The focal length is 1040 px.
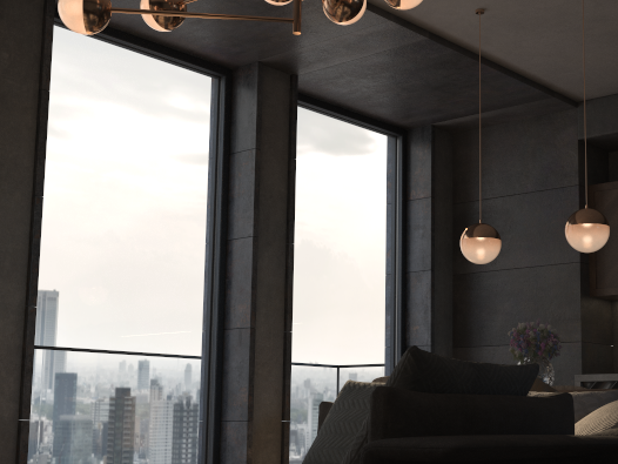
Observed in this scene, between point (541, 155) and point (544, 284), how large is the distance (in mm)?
1028

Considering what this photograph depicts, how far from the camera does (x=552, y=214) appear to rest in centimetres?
789

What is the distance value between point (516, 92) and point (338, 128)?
1.41 metres

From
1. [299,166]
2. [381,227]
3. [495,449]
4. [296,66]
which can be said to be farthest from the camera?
[381,227]

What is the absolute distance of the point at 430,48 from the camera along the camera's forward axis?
6748mm

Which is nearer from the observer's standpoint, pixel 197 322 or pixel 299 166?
pixel 197 322

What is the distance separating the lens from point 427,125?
27.8 ft

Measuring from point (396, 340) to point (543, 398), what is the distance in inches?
223

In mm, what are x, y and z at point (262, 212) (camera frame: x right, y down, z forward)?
(-304, -132, 7023)

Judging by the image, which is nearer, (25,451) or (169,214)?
(25,451)

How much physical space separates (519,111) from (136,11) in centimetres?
465

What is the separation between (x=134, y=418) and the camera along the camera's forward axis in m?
6.43

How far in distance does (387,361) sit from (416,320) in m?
0.41

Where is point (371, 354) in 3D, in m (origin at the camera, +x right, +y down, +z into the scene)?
(0.49, 0.95, 8.06)

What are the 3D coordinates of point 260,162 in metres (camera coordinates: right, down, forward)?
(-0.32, -0.46, 7.02)

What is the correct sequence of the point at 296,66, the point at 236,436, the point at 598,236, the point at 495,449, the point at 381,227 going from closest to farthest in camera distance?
the point at 495,449
the point at 598,236
the point at 236,436
the point at 296,66
the point at 381,227

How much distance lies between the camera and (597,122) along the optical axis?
25.4 ft

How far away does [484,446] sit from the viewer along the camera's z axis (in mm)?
2021

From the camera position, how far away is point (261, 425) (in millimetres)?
6798

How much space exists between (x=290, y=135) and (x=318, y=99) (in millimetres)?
739

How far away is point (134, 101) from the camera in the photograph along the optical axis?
6.71 m

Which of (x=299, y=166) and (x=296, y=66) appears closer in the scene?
(x=296, y=66)

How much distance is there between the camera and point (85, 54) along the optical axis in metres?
6.49
